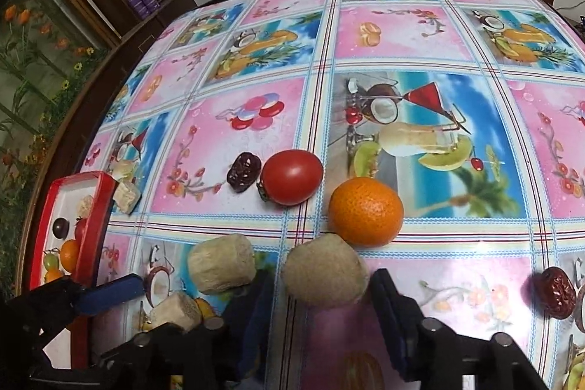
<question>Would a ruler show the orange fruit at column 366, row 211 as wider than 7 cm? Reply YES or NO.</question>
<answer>NO.</answer>
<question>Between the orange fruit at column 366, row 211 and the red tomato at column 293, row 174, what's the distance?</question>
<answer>Roughly 4.4 cm.</answer>
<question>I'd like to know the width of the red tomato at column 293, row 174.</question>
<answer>Roughly 3.1 cm.</answer>
